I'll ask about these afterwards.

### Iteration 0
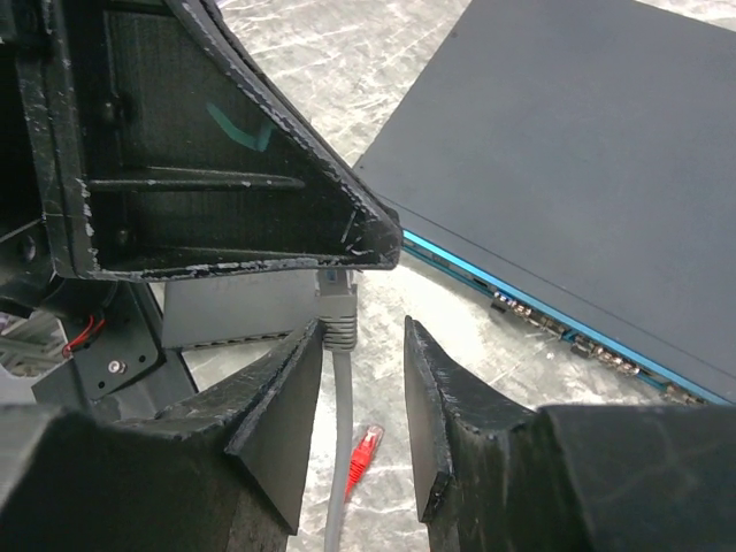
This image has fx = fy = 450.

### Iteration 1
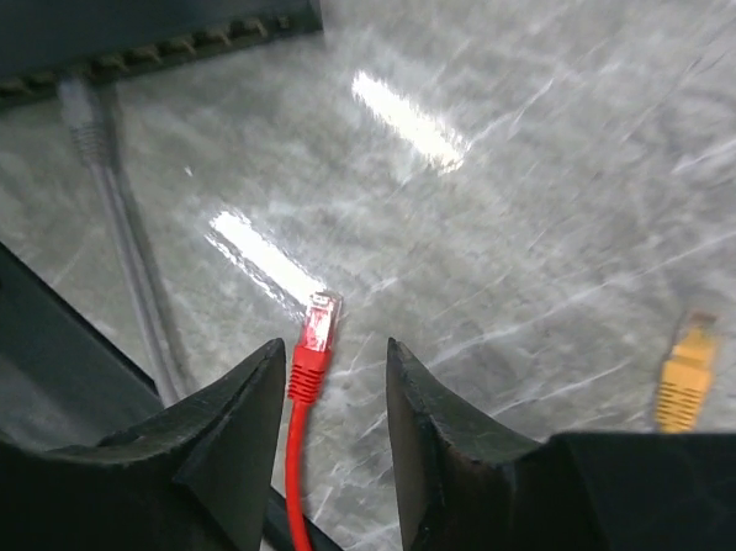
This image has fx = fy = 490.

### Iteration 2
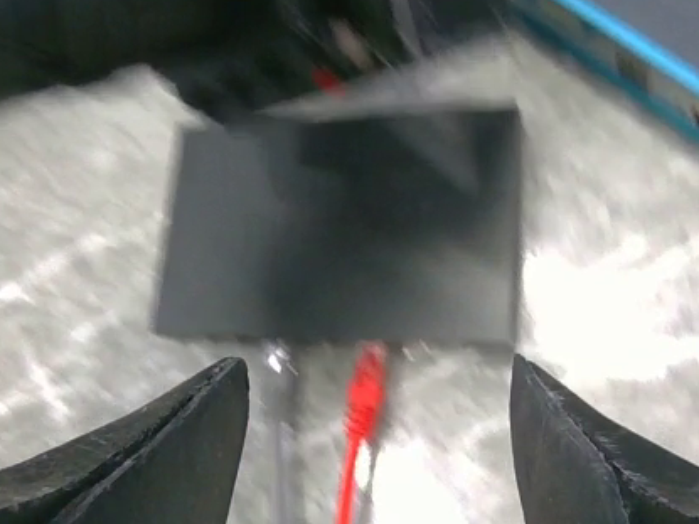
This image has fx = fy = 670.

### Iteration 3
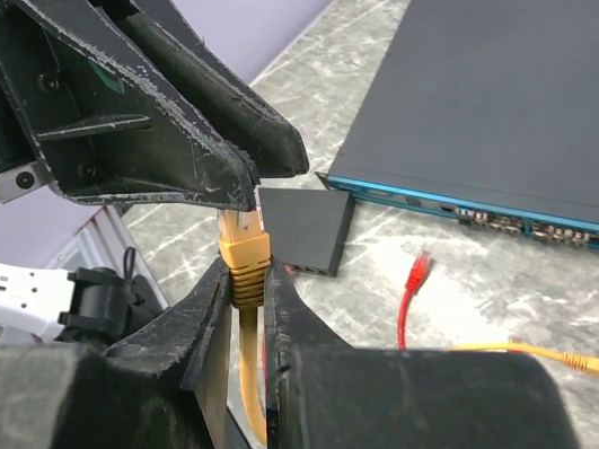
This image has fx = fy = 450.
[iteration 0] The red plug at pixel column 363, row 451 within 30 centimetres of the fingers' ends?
yes

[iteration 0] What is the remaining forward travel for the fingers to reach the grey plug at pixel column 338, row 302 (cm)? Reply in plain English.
0.5 centimetres forward.

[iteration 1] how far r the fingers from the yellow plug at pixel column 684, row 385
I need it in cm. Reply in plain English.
roughly 12.2 centimetres

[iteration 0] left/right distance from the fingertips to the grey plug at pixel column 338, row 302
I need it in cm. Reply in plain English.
Best guess: 0.7 centimetres to the left.

